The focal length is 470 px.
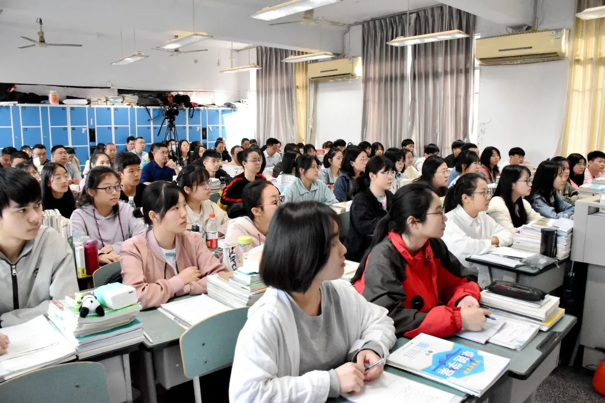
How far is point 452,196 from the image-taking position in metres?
3.38

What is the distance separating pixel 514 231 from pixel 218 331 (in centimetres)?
251

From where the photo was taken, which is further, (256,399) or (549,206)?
(549,206)

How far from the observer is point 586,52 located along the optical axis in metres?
6.56

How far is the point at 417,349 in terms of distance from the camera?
1624 millimetres

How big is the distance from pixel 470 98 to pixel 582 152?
2.00 m

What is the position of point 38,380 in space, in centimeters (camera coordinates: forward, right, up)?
(136, -76, -52)

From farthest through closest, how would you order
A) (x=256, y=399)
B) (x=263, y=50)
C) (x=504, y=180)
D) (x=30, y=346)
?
(x=263, y=50) > (x=504, y=180) > (x=30, y=346) > (x=256, y=399)

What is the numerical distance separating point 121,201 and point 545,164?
3753mm

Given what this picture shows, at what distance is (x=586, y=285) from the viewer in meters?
2.93

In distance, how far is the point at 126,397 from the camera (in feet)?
5.82

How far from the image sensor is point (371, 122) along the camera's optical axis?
943 cm

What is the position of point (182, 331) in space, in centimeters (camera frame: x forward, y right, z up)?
(191, -48, -53)

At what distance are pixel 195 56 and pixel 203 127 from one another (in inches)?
74.5

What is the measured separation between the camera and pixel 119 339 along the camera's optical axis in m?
1.72

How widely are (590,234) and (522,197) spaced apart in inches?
55.4

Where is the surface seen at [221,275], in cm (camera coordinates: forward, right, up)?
(222, -38, -35)

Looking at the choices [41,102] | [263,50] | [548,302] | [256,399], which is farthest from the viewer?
[263,50]

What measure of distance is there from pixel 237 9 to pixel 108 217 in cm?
586

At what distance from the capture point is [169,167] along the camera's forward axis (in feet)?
21.6

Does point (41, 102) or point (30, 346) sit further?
point (41, 102)

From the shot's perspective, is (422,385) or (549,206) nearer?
(422,385)

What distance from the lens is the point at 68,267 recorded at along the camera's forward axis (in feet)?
6.99
